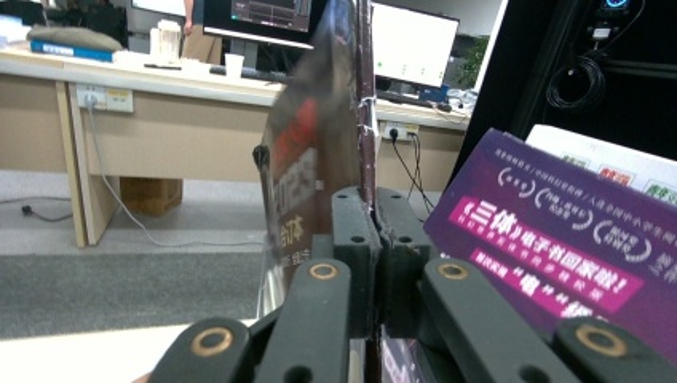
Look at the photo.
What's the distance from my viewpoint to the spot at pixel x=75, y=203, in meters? 1.329 m
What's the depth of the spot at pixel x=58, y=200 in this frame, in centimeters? 167.0 cm
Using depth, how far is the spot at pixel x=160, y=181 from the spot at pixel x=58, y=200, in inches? 20.0 in
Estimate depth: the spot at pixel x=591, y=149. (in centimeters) 26.8 cm
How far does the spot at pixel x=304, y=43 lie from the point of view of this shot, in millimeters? 1745 mm
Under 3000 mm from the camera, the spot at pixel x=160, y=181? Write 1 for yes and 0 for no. 1
